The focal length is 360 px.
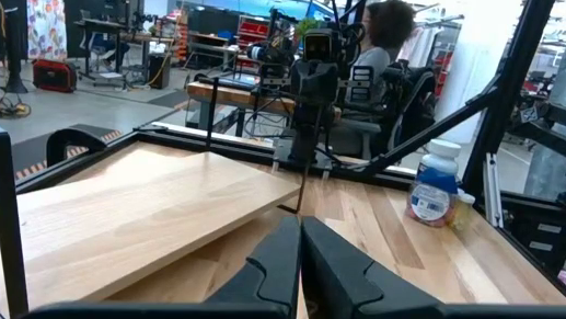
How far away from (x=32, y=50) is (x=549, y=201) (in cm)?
580.5

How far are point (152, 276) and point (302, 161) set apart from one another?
447mm

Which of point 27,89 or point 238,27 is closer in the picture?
point 27,89

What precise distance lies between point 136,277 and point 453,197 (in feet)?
1.69

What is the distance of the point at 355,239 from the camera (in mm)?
519

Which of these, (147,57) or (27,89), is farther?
(147,57)

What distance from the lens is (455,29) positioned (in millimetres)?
4367

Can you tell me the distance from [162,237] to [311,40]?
15.35 inches

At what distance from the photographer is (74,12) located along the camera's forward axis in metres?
4.94

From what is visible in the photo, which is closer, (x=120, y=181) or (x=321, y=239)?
(x=321, y=239)

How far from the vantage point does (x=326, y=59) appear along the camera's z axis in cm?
58.6

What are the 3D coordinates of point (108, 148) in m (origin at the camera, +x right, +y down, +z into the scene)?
(-0.325, -0.020, 0.650)

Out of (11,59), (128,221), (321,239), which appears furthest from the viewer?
(11,59)

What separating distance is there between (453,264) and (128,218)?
437 mm

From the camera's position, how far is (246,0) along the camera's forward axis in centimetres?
497.3

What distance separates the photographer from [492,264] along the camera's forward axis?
0.52m

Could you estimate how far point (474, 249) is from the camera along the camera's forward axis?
558mm

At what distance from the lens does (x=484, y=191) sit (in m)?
0.72

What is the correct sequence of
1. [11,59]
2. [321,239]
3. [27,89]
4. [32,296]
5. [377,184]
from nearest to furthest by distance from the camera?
[321,239], [32,296], [377,184], [11,59], [27,89]

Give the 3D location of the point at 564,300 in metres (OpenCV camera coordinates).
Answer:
(0.366, 0.184, 0.461)

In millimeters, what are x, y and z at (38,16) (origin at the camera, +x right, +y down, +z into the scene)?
(-3279, -1910, 4680)

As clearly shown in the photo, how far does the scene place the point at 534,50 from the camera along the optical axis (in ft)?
2.19

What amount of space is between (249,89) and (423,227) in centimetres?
139.6
